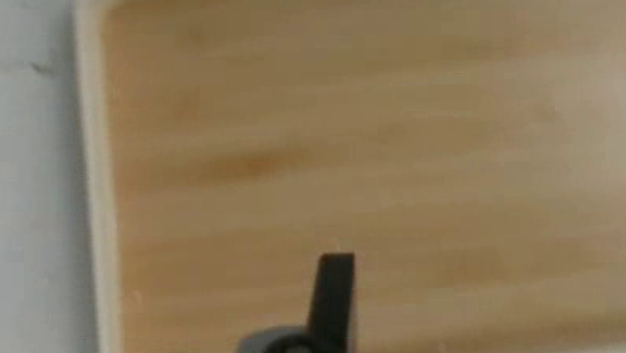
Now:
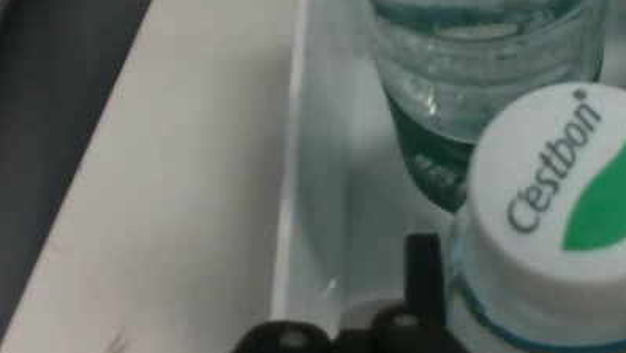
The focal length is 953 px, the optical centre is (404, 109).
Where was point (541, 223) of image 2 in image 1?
out of view
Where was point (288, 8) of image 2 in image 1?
out of view
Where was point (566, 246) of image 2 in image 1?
out of view
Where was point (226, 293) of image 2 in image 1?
out of view
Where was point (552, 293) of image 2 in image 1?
out of view
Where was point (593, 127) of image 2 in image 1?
out of view
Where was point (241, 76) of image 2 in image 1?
out of view
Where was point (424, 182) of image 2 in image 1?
out of view
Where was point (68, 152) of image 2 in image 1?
out of view
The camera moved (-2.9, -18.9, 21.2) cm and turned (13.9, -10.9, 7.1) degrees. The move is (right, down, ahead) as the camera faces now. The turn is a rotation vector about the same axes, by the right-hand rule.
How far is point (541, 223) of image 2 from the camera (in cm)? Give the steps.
In image 1: out of view, so can't triangulate
Depth ≈ 13.9 cm
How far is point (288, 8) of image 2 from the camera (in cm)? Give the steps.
In image 1: out of view, so can't triangulate
Depth ≈ 39.2 cm
